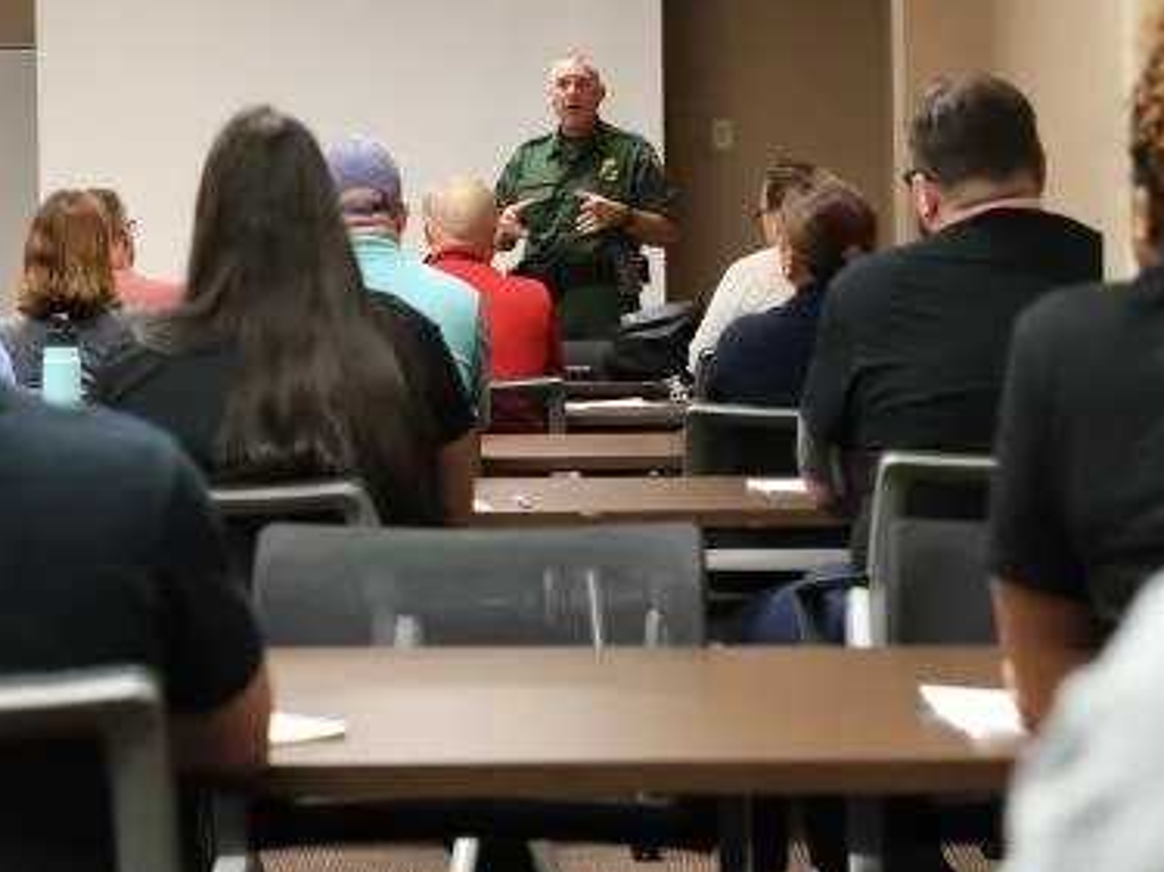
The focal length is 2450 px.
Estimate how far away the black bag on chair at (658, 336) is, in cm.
810.9
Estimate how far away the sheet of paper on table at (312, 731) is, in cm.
215.8
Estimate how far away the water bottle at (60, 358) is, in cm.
433.6
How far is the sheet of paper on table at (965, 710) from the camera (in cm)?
219.7
